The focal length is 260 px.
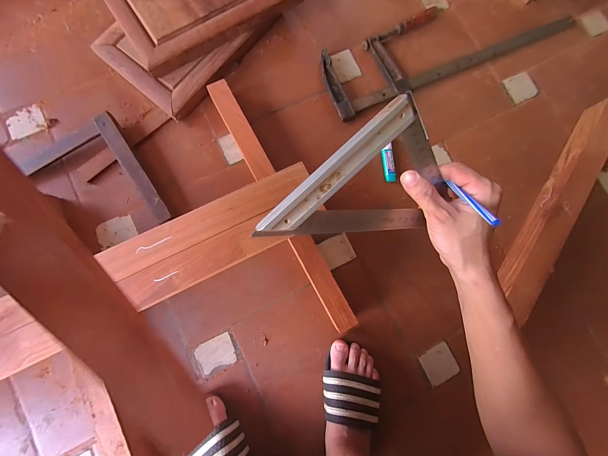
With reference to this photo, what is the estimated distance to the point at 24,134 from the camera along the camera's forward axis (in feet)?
1.720

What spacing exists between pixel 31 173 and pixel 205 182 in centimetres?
32.5

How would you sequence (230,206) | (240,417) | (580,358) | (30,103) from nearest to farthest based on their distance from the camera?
(230,206) → (240,417) → (30,103) → (580,358)

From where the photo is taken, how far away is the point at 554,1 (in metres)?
0.640

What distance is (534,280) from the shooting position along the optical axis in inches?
19.38

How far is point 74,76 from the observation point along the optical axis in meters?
0.553

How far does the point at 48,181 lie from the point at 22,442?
1.562 ft

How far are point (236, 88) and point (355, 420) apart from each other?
0.683 metres

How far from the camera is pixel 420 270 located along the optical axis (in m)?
0.535

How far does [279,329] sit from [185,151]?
0.421m

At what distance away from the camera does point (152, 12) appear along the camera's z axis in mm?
514

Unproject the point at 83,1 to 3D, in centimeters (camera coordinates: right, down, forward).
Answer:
(-49.3, -50.7, 57.1)

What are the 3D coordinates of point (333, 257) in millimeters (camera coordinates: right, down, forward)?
(62, 63, 539)

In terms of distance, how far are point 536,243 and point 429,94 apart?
38.9 cm

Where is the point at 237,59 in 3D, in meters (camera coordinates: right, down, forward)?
(-0.148, -0.374, 0.568)

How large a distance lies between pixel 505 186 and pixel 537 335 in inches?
18.34

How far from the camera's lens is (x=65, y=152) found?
0.511 metres

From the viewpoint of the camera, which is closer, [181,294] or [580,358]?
[181,294]

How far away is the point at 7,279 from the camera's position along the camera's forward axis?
213mm

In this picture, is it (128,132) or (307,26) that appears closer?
(128,132)

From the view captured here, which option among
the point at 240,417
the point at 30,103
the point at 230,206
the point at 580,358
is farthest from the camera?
the point at 580,358

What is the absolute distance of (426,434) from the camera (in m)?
0.508

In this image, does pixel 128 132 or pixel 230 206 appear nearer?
pixel 230 206
